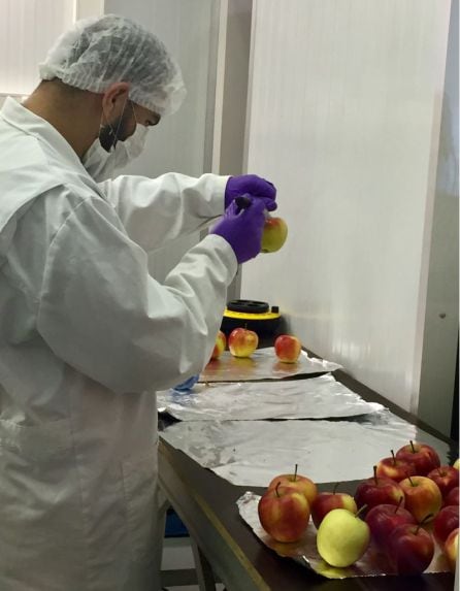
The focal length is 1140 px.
**How much farther off is the purple latex glove @ (242, 228) than the apple @ (284, 513)? Report lengths in feet. A rough figure will do.**
1

**How much farther off is pixel (403, 388) than pixel (21, 358)? Report lengths in feet. A rough figure will do.**
2

**Range to the face mask @ (116, 156)? Report lengths in feet. A rough figure will do.**
6

**Depth of pixel (211, 503) from the viewer? Report lengths in feet. A rough figure will do.**
6

**How far is pixel (117, 439) from where the picture was taken? Report lengths in feet. A rough figure will do.**
6

**Tell me the distance from the viewpoint to the crinkled foil @ (295, 447). Report lengths in feet. A rough figure will do.**
7

